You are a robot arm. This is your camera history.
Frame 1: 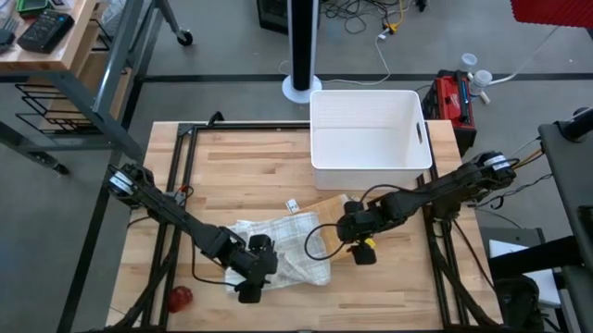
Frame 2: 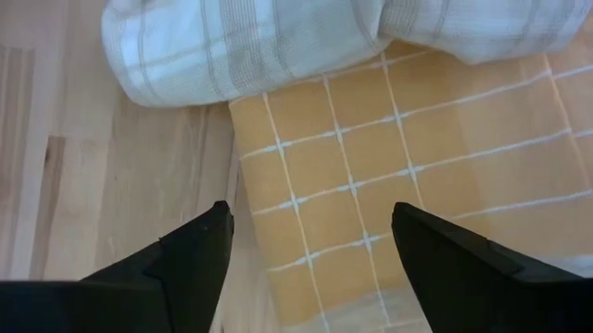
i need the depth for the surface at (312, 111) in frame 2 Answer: 169mm
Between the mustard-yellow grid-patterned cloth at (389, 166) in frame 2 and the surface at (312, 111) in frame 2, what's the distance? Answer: 54mm
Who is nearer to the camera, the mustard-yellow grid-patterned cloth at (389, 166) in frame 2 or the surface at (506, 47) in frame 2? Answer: The surface at (506, 47) in frame 2
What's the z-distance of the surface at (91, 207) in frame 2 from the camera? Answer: 208mm
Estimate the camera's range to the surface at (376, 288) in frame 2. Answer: 170mm
